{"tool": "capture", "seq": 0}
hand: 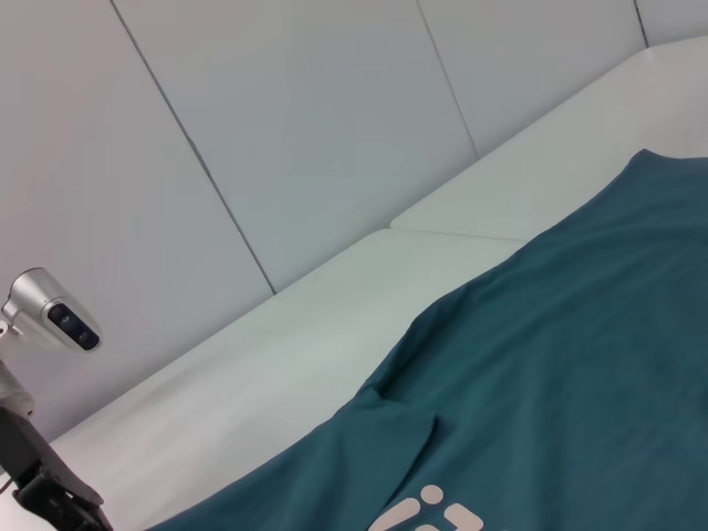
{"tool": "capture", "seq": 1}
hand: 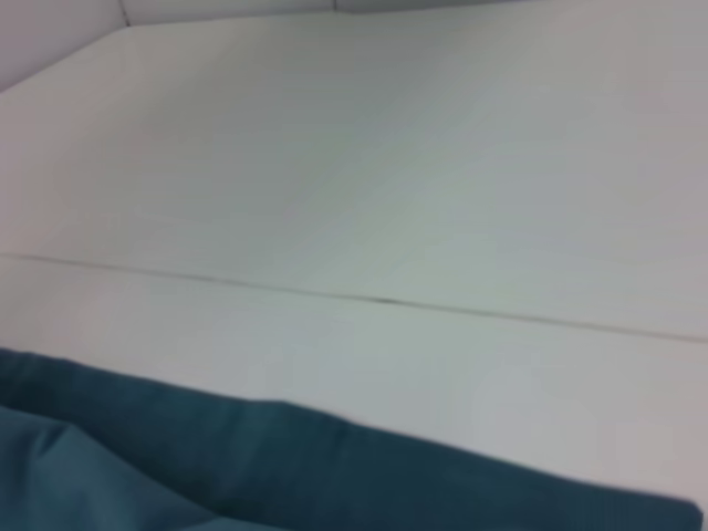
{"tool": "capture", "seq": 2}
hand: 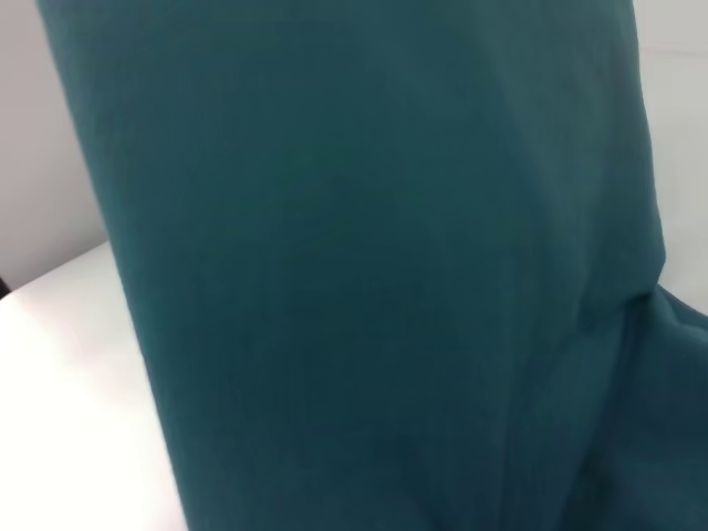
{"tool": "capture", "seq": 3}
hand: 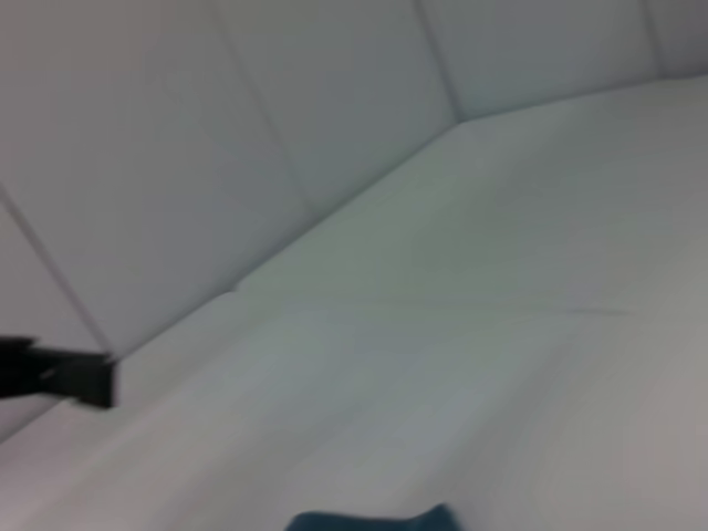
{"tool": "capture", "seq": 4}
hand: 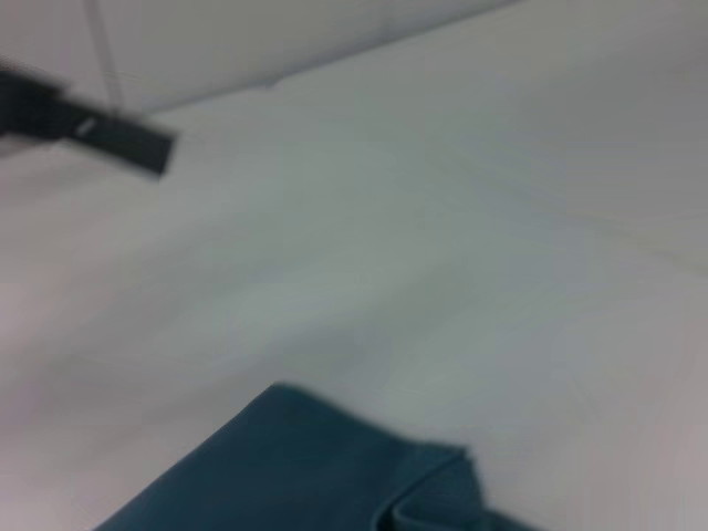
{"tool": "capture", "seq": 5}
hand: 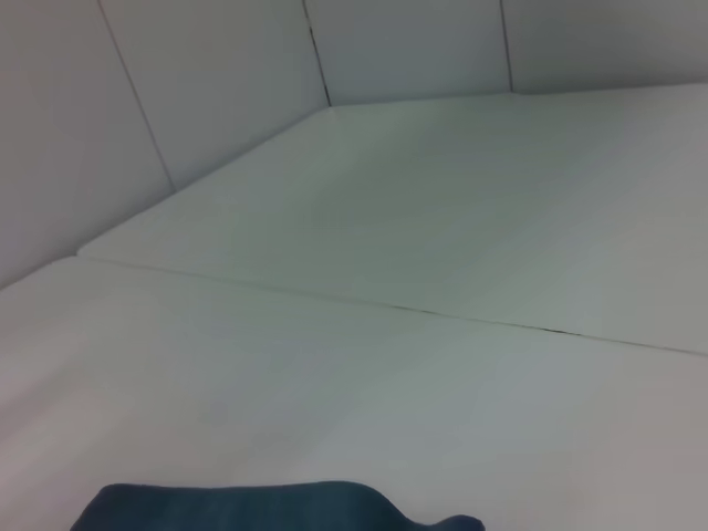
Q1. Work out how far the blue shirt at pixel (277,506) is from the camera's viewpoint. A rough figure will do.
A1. approx. 41 cm

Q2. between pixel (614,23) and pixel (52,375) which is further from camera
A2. pixel (614,23)

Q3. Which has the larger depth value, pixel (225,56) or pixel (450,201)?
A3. pixel (225,56)

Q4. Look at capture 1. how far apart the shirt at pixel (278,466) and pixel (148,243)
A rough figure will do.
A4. approx. 26 cm

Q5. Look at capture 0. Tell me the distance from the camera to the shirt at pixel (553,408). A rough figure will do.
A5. approx. 43 cm

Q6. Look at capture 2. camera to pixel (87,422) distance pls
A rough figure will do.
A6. approx. 41 cm

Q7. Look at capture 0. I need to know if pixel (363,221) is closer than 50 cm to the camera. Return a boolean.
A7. false

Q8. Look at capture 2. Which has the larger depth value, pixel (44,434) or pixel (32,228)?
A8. pixel (32,228)

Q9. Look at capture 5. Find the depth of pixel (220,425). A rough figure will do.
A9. approx. 49 cm

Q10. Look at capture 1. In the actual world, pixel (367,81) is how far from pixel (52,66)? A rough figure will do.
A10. approx. 56 cm

